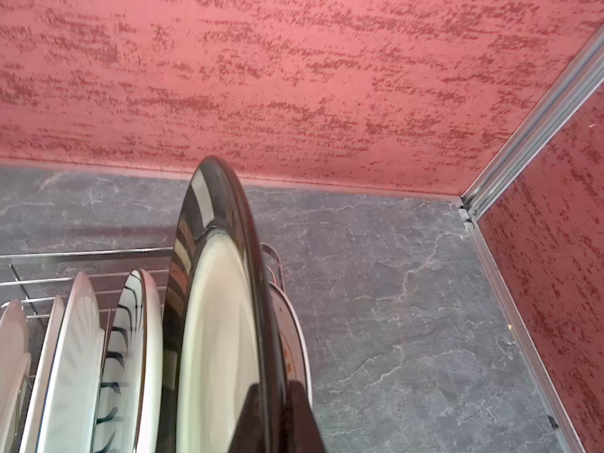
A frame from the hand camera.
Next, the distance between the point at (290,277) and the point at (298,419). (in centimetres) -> 41.6 cm
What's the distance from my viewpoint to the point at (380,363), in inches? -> 18.0 in
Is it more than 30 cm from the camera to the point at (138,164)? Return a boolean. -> True
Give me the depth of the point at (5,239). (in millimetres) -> 429 mm
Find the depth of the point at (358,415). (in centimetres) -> 41.6 cm
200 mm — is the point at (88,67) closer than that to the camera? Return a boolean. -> False
